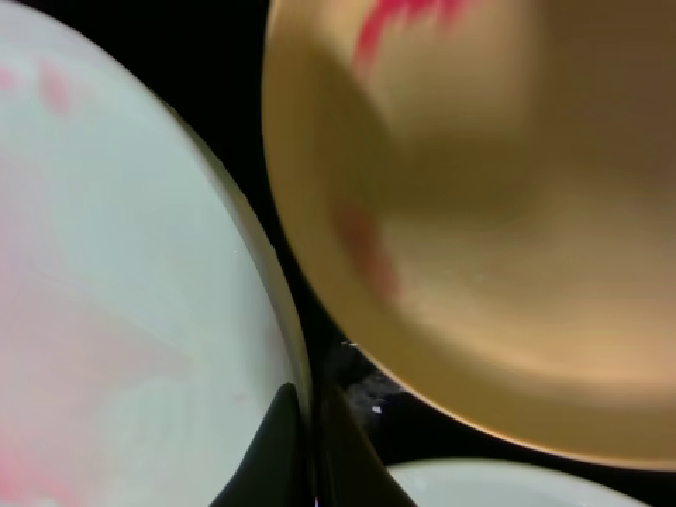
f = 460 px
The nearer to the camera, of pixel (464,485) and pixel (548,88), is pixel (548,88).
Given pixel (280,430) and pixel (430,135), the farther one from the lens is pixel (430,135).
Pixel (645,380) sits 15cm from the camera.
The z-distance from the camera to pixel (535,373) is 15cm.
The real-world distance between pixel (645,380) and pixel (430,135) is approximately 10cm.
Measured in 3D, the distance from pixel (464,485) to pixel (548,88) is 13cm.
